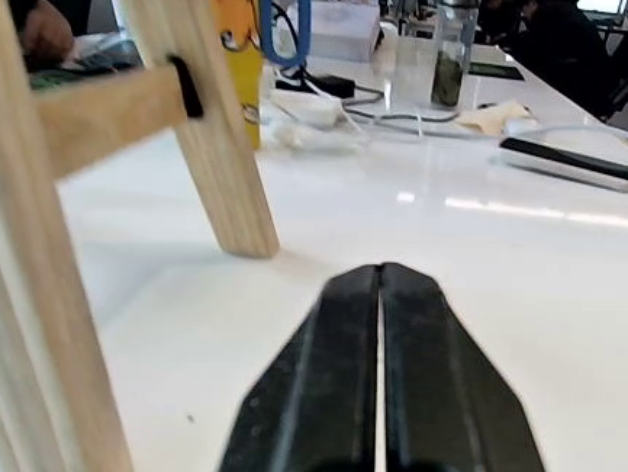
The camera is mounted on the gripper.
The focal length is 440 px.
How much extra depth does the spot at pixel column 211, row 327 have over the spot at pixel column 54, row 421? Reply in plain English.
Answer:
Compared with the spot at pixel column 54, row 421, the spot at pixel column 211, row 327 is farther from the lens by 3.9 inches.
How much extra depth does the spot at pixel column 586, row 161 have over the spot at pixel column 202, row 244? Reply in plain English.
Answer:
Compared with the spot at pixel column 202, row 244, the spot at pixel column 586, row 161 is farther from the lens by 6.9 inches.
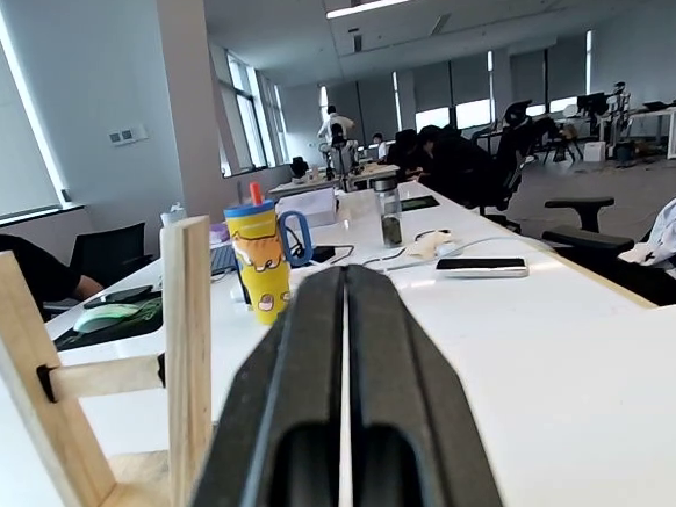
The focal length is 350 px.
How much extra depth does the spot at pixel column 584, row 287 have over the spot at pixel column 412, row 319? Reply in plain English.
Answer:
Compared with the spot at pixel column 412, row 319, the spot at pixel column 584, row 287 is farther from the lens by 18.0 inches.
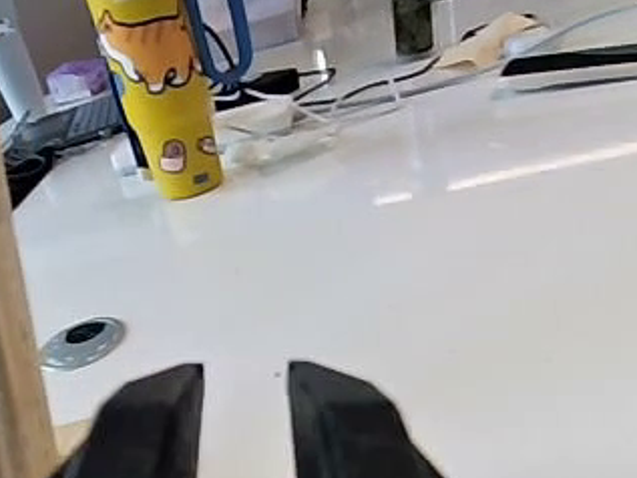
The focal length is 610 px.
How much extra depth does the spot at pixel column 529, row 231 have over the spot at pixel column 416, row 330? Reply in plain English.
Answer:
Compared with the spot at pixel column 416, row 330, the spot at pixel column 529, row 231 is farther from the lens by 2.8 inches.
